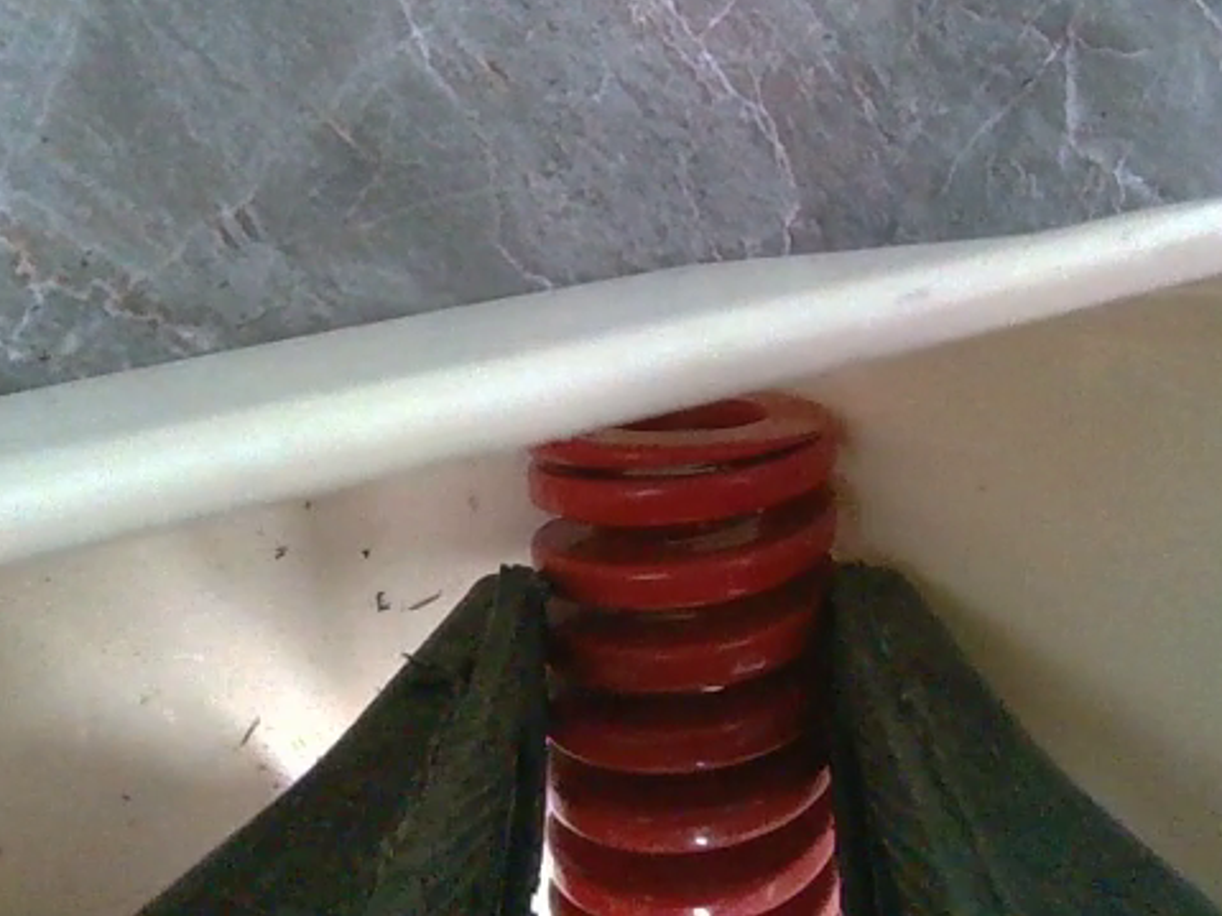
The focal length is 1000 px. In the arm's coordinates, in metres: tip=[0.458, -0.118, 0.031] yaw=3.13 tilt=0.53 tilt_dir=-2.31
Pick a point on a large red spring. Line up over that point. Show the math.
Large red spring: at (687, 547)
Going straight down, the gripper lands at: (707, 667)
Offset right in the image ~ -0.005 m
Offset up in the image ~ 0.014 m
Image right, in the arm's axes = (cos(yaw), sin(yaw)) = (cos(3.13), sin(3.13)) = (-1.000, 0.012)
Image up, in the arm's axes = (-sin(yaw), cos(yaw)) = (-0.012, -1.000)
Move = offset right * image right + offset up * image up = -0.005 * (-1.000, 0.012) + 0.014 * (-0.012, -1.000) = (0.005, -0.014) m
New position = tip + move = (0.458, -0.118) + (0.005, -0.014) = (0.463, -0.132) m
Distance to move = sqrt(0.005**2 + (-0.014)**2) = 0.015 m
Lined up before the move (within 0.02 m)? 0.015 < 0.02, so yes
